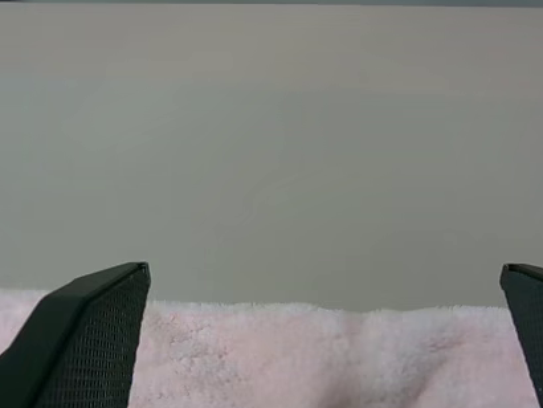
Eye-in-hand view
| pixel (334, 370) depth estimate | 6 in. |
| distance between pixel (172, 363) and pixel (334, 370) | 2 in. |
| the towel at (289, 386) camera range | 6 in. |
